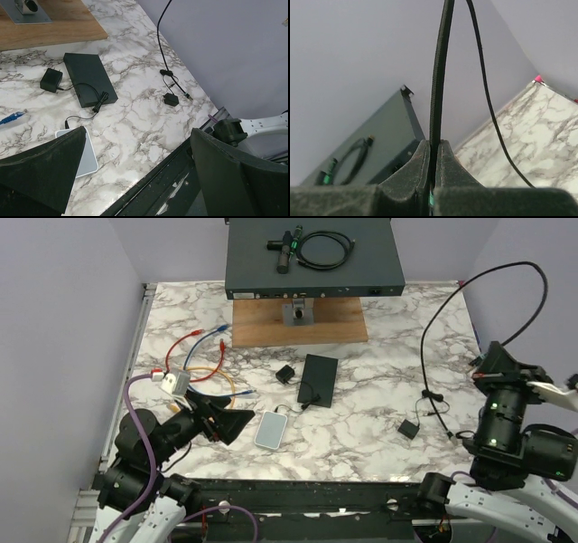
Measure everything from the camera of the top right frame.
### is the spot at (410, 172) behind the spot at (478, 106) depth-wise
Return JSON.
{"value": false}

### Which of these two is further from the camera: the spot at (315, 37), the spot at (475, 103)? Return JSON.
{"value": "spot at (475, 103)"}

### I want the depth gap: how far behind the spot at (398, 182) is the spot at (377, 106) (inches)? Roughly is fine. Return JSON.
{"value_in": 26}

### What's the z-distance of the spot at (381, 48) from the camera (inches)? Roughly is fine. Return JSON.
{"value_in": 27}

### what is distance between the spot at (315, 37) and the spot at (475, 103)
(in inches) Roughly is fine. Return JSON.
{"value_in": 20}

